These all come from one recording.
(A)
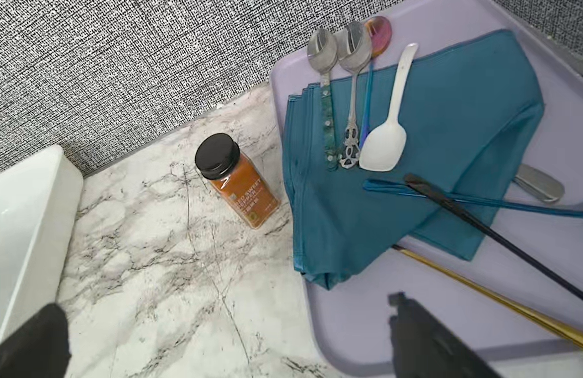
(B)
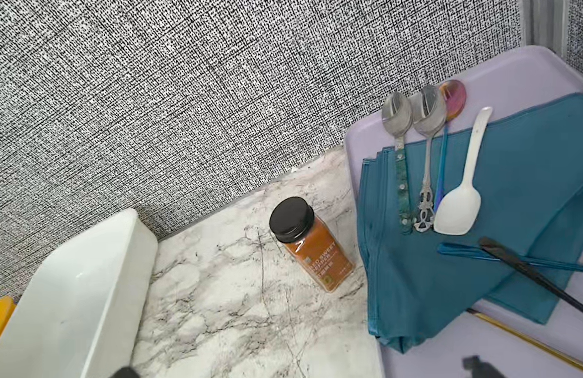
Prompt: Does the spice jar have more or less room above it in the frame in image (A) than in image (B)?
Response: less

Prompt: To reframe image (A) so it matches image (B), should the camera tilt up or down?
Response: up

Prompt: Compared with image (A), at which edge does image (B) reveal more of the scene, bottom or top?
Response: top

